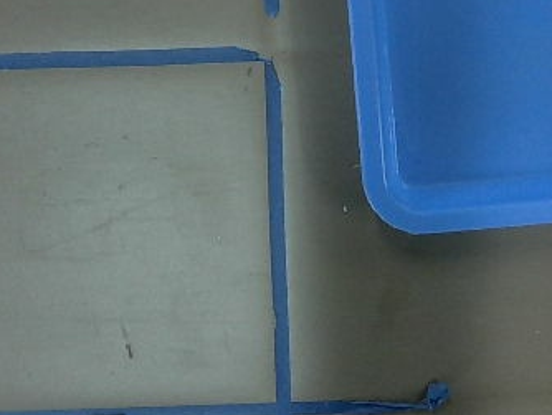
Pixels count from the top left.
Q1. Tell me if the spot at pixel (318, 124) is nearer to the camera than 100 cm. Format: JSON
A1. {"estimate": true}

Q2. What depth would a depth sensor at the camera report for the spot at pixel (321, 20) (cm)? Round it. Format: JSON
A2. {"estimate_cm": 48}

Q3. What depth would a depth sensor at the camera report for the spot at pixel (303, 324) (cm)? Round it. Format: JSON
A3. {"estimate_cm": 52}

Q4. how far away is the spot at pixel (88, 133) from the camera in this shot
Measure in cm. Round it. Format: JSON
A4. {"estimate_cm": 50}

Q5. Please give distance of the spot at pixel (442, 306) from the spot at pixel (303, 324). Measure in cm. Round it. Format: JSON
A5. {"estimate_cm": 9}

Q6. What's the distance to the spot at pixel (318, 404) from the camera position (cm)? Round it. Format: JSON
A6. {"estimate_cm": 53}

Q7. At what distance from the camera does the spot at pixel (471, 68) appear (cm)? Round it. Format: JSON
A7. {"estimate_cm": 48}

